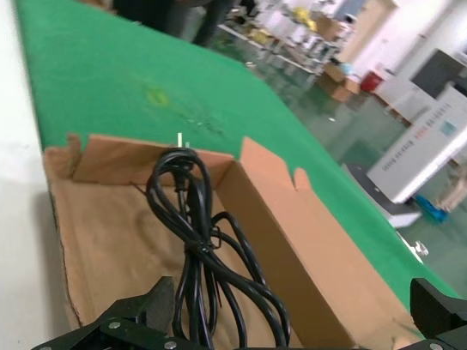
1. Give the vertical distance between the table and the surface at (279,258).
3.0 centimeters
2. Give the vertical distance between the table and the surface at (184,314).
1.7 centimeters
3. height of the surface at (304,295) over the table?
3.4 centimeters
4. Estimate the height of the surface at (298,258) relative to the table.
4.9 centimeters
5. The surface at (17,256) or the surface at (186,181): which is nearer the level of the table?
The surface at (17,256)
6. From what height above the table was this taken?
25.3 centimeters
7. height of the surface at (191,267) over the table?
4.0 centimeters
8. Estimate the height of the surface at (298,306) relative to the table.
2.0 centimeters
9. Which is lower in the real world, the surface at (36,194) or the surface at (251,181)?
The surface at (36,194)
